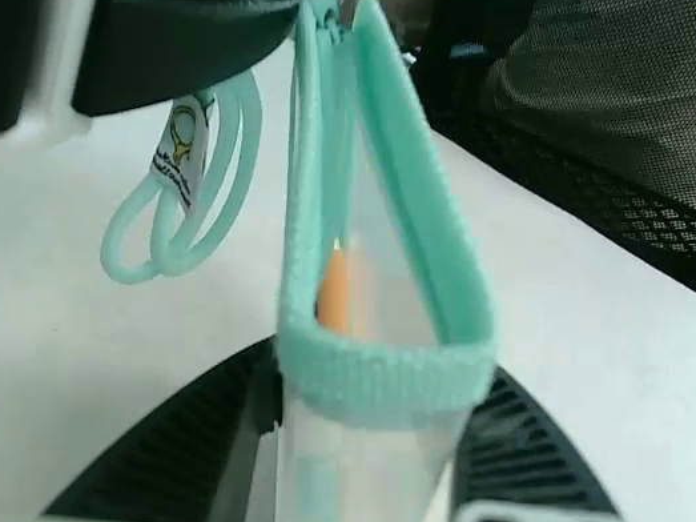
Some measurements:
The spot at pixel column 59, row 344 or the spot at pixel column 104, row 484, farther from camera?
the spot at pixel column 59, row 344

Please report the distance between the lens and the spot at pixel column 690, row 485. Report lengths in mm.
approximately 337 mm

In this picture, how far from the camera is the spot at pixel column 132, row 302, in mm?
approximately 325 mm

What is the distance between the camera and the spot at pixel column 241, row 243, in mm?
approximately 375 mm

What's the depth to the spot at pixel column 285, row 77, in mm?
approximately 519 mm

